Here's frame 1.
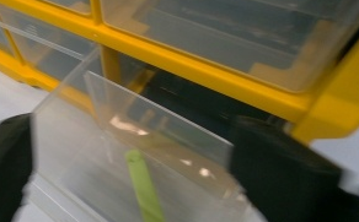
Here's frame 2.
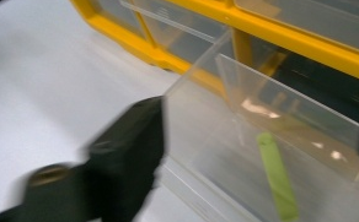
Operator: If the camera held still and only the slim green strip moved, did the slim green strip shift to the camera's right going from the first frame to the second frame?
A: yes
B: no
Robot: A
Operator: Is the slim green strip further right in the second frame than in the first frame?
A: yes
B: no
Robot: A
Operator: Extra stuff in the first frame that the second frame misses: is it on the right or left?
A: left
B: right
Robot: B
